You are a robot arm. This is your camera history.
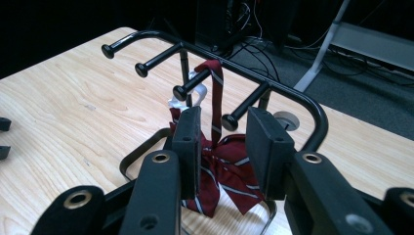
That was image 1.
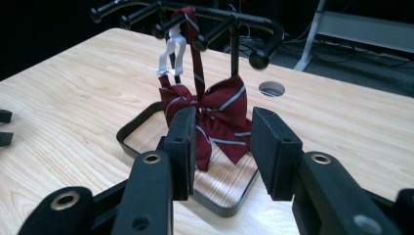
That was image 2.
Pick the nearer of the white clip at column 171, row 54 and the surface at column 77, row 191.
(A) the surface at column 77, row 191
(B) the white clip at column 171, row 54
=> A
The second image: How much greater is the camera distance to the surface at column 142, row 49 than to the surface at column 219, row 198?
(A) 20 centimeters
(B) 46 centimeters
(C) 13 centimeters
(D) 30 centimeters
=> D
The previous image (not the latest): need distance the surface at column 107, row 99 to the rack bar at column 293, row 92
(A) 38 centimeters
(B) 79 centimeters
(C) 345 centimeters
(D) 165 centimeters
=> A
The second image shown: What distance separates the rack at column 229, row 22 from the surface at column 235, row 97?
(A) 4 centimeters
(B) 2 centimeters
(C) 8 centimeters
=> C
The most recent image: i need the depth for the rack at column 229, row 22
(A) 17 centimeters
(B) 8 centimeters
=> A
